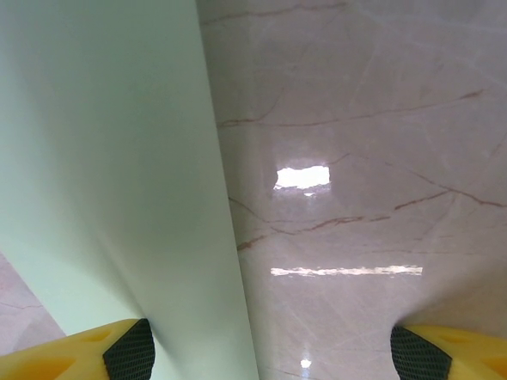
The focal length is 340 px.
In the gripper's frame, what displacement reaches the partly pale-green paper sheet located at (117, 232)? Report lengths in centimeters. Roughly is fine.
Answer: The TCP reaches the partly pale-green paper sheet located at (117, 232) after a tool-frame translation of 4 cm to the left, 3 cm up and 1 cm forward.
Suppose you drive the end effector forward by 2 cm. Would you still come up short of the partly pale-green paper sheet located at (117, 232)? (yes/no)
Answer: No.
